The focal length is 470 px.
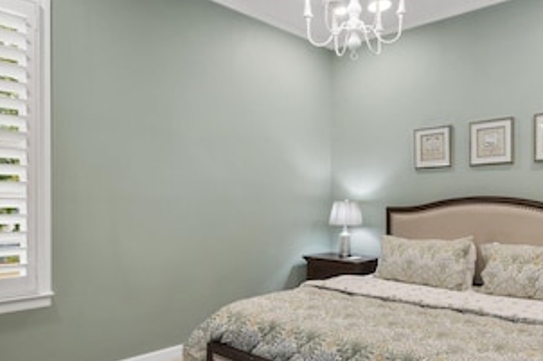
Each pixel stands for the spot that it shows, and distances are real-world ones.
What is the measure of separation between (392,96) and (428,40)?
594mm

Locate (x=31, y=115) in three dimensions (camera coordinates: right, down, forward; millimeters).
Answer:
(-1397, -372, 3142)

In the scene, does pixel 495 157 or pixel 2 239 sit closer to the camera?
pixel 2 239

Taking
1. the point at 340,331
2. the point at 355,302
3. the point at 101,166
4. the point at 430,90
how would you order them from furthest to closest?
the point at 430,90 > the point at 101,166 > the point at 355,302 > the point at 340,331

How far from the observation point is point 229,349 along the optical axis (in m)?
2.73

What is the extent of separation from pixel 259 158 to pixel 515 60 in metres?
2.32

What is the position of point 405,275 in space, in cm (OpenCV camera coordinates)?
(103, 73, 346)

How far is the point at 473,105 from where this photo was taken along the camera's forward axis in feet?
12.6

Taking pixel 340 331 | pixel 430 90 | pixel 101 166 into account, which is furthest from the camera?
pixel 430 90

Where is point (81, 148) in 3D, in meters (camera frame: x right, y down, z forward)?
(-1.20, -0.20, 3.36)

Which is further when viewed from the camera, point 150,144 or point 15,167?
point 150,144

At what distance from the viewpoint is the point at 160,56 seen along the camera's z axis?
377cm

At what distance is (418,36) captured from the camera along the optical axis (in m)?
4.33

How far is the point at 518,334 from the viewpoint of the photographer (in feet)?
6.73

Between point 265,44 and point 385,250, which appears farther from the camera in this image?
point 265,44

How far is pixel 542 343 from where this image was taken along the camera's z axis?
6.22 feet

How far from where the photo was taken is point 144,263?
3619 mm

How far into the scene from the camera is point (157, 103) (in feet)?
12.3

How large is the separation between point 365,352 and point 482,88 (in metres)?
2.69

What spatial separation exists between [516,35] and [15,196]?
3690 millimetres

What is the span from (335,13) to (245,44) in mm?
1955

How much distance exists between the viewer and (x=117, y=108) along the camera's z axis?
3535mm

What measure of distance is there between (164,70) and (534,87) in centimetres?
284
